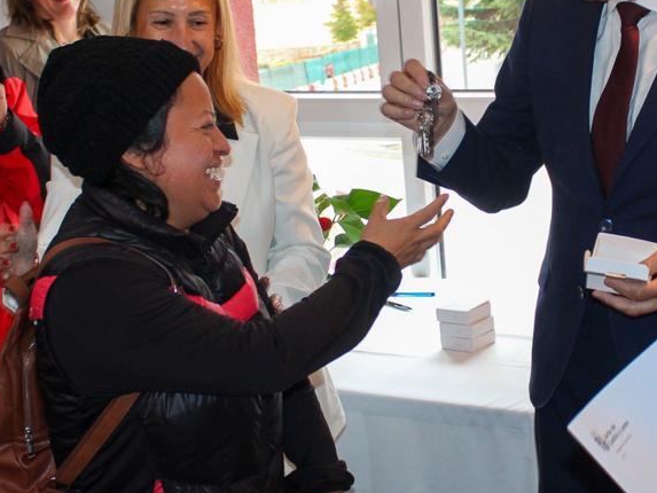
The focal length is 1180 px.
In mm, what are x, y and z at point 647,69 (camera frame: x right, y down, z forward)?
(531, -296, 1928)

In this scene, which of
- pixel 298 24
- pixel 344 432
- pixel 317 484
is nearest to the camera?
pixel 317 484

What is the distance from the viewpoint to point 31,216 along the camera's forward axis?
2.13 m

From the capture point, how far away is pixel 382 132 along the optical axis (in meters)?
3.80

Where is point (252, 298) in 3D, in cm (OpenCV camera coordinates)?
(-11, 8, 176)

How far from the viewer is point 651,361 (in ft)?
4.29

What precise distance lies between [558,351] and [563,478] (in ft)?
0.75

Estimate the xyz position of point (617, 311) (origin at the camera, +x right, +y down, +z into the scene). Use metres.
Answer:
(0.48, 0.11, 1.94)

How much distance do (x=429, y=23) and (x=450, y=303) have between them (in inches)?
39.8

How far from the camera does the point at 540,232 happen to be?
3.54 meters

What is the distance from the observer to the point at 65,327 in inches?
60.3

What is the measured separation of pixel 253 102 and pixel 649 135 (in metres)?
0.84

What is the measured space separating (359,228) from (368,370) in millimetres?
677

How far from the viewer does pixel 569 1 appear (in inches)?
80.7

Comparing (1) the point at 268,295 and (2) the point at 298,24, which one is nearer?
(1) the point at 268,295

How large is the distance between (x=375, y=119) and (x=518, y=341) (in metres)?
1.06

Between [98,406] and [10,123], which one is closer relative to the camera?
[98,406]

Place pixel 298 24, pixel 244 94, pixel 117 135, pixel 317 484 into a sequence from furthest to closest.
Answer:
1. pixel 298 24
2. pixel 244 94
3. pixel 317 484
4. pixel 117 135

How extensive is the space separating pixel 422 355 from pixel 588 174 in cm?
115

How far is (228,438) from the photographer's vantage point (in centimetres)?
160

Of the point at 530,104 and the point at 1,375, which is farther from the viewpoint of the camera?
the point at 530,104

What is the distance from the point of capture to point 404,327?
3.25 metres

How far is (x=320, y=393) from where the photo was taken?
227 cm
